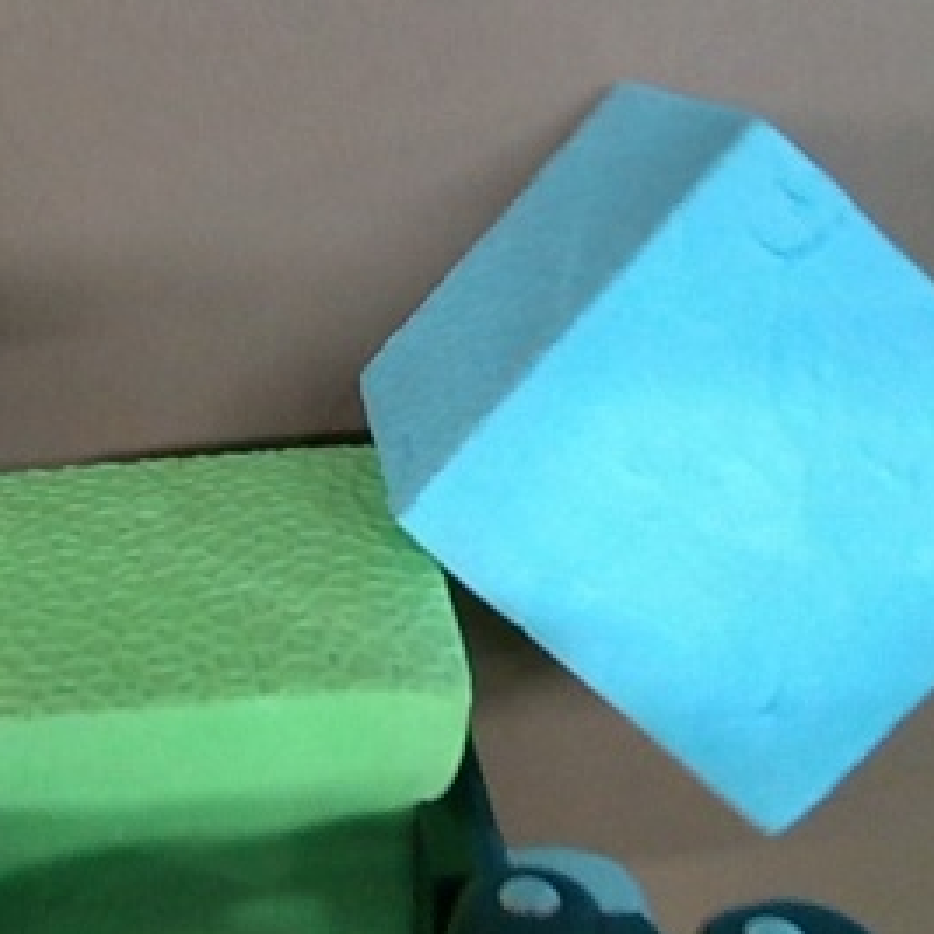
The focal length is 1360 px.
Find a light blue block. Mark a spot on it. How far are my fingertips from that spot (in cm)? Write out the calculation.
Where the fingertips would meet: pixel (195, 778), depth ≈ 16.4 cm
Light blue block: pixel (750, 439), depth ≈ 14.3 cm
Ahead = object depth − fingertip depth = 14.3 − 16.4 = -2.1 cm
Right of the fingertips ≈ 6.0 cm
Down from the fingertips ≈ -4.3 cm
Distance = √(ahead² + right² + down²) = √((-2.1)² + 6.0² + (-4.3)²) = 7.7 cm
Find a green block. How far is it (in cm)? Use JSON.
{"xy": [176, 648], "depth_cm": 13.5}
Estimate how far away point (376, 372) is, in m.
0.193
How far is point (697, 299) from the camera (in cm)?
13.9
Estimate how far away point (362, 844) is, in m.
0.131
